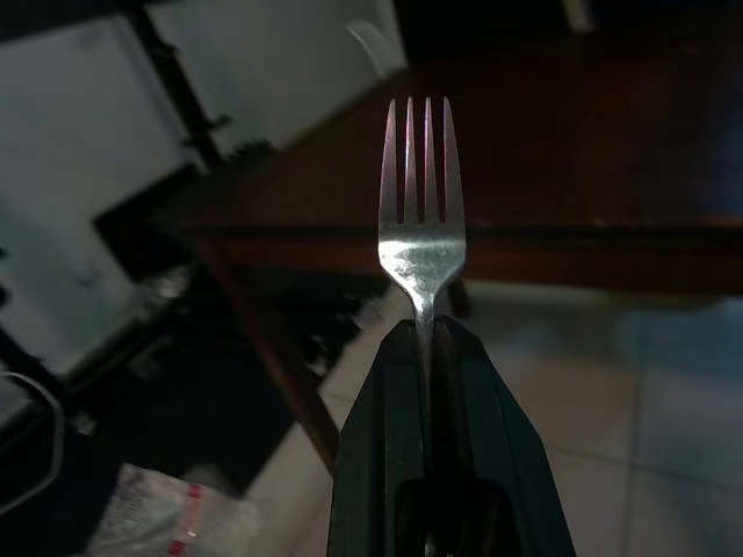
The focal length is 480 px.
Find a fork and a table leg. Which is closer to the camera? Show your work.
Fork: at (422, 246), depth ≈ 11.9 cm
Table leg: at (282, 360), depth ≈ 74.4 cm
Depths: 11.9 < 74.4
Closer to the camera: fork
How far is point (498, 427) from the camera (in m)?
0.07
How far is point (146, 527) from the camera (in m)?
0.96
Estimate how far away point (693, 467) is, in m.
0.86
